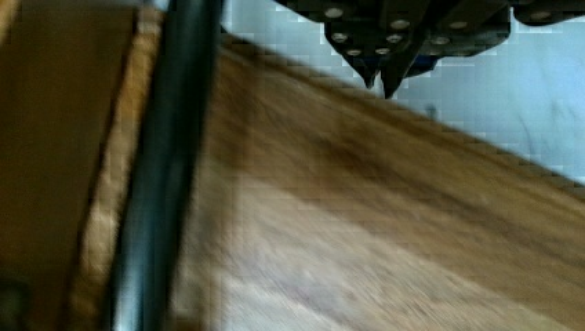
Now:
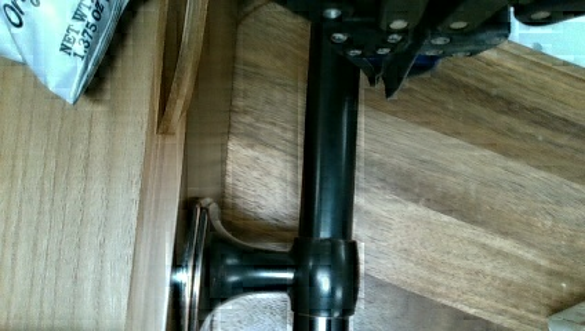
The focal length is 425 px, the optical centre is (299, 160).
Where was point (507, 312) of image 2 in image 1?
out of view
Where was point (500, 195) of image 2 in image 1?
[363, 282]
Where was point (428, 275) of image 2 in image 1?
out of view
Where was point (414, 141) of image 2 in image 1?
[267, 210]
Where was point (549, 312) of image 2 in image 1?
out of view
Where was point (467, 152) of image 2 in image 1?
[328, 227]
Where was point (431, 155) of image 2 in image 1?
[285, 228]
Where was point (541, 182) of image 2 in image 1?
[415, 271]
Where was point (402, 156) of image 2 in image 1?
[251, 227]
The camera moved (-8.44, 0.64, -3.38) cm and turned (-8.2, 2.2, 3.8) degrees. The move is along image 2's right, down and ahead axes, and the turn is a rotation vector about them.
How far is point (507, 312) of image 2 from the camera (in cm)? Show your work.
In image 1: out of view, so can't triangulate
Depth ≈ 22.3 cm
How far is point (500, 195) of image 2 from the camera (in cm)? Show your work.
In image 1: (363, 282)
Lens distortion: small
Corrected for the turn = (363, 282) rotated by (8.2, -2.2, -3.8) degrees = (350, 214)
Shift in x = 350 - 500 = -150 px
Pixels from centre = 350 - 299 = 51 px
Depth = (focal length · move right - pixels from centre · move ahead) / shift = (425 · (-8.44) - 51 · (-3.38)) / (-150) = (-3587 - (-172.38)) / (-150) = -3414.62 / (-150) = 22.8 cm
